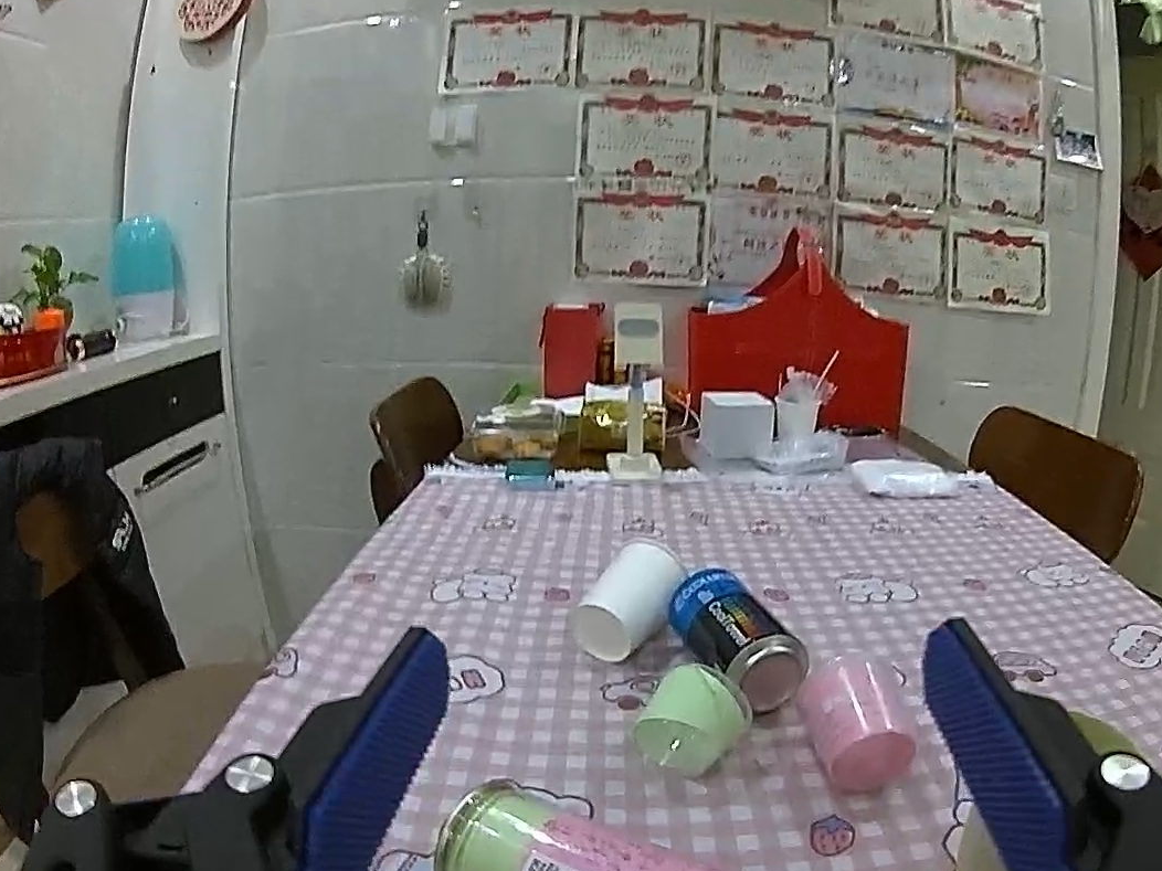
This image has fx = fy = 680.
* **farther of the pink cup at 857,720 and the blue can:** the blue can
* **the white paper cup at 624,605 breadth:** 6 cm
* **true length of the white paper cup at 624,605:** 10 cm
